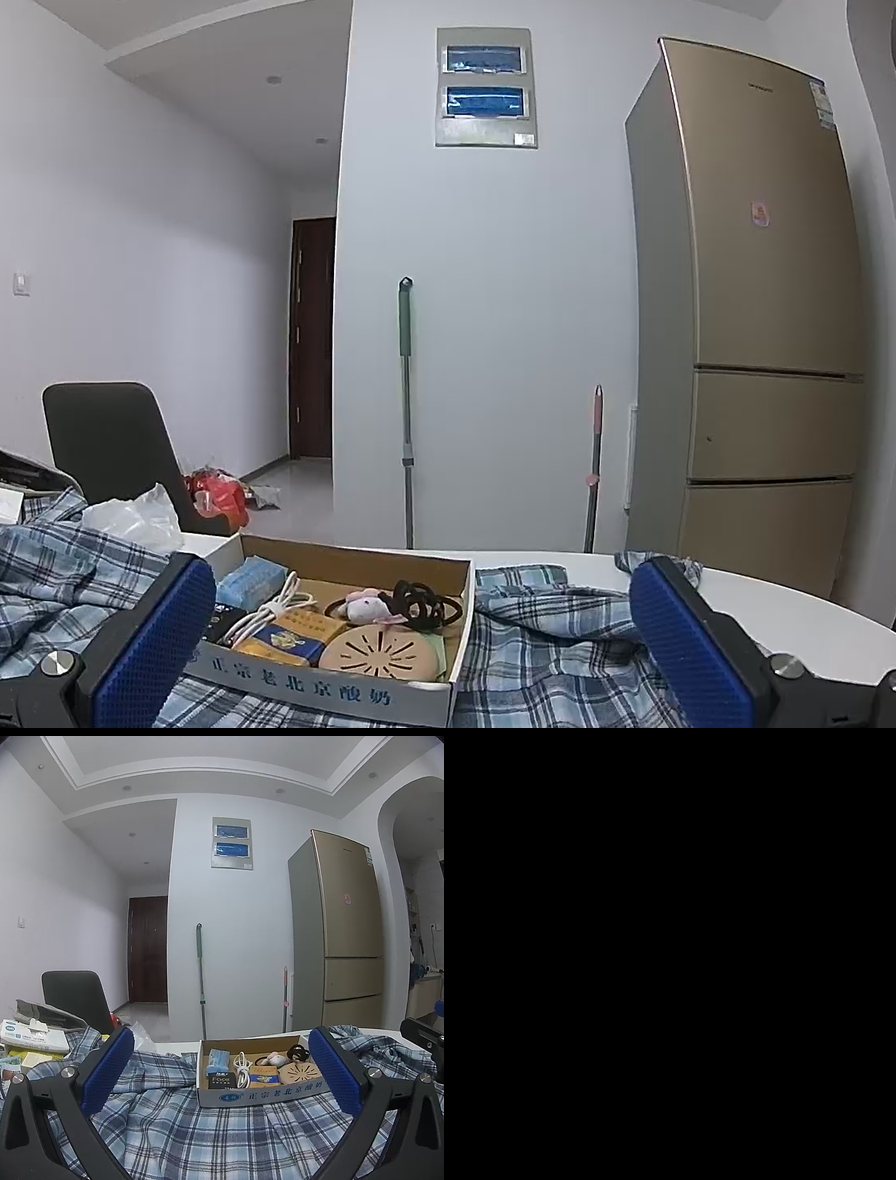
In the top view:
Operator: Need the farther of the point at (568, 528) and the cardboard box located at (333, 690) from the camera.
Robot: the point at (568, 528)
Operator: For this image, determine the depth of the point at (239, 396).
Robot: ~338.0 centimetres
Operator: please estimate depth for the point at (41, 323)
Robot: ~151.3 centimetres
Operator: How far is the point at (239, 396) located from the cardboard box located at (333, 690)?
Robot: ~345.3 centimetres
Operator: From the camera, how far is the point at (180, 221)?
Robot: ~254.5 centimetres
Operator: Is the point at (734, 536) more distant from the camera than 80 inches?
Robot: no
